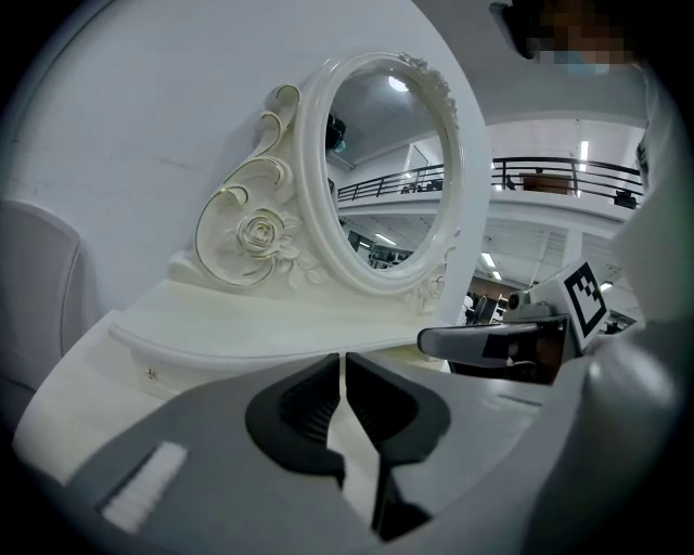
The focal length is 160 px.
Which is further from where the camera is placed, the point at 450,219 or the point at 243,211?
the point at 450,219

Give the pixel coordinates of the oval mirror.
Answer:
(385,163)

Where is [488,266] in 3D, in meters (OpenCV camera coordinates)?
(4.572, -0.284, 4.188)

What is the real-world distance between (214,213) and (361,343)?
0.856ft

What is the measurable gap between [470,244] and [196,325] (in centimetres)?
92.1

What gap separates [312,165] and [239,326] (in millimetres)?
231

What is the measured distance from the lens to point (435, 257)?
45.1cm

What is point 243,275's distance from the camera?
215 millimetres

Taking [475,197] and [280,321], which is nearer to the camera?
[280,321]

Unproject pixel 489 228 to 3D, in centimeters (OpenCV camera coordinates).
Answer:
(318.4, -103.0, 281.1)

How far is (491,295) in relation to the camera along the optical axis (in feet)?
15.050

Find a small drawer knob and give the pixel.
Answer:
[150,373]

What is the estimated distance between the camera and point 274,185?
201 mm

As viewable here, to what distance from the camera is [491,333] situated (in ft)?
0.322

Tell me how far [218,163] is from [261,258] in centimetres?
16.9

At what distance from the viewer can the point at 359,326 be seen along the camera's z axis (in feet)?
0.883

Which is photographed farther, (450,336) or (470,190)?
(470,190)

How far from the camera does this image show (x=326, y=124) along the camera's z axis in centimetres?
20.7

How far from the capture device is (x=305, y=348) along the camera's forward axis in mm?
159
